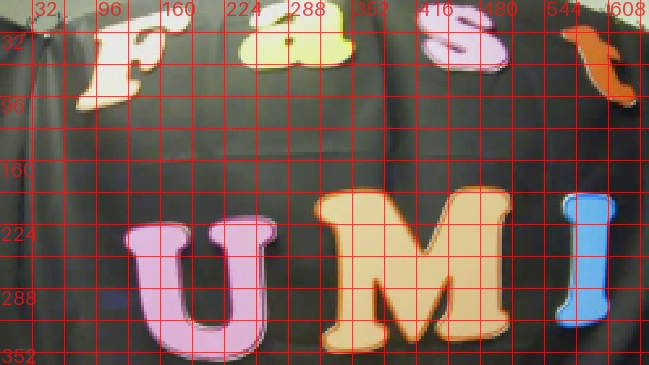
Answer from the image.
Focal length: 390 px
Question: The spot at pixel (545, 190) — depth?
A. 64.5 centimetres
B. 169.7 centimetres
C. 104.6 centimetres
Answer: A

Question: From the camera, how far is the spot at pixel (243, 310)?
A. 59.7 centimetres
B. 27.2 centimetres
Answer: A

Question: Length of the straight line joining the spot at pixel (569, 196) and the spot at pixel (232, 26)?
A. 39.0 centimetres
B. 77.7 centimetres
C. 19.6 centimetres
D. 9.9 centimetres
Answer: B

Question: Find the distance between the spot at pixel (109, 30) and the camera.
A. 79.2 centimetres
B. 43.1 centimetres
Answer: A

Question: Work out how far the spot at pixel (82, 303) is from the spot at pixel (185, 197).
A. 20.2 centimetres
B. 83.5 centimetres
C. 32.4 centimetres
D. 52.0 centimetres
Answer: C

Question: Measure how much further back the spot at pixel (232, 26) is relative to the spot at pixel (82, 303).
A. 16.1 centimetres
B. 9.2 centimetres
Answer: A

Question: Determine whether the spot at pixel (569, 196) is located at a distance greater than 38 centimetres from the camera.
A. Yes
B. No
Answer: A

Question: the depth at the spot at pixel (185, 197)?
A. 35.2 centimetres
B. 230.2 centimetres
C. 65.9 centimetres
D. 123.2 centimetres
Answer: C

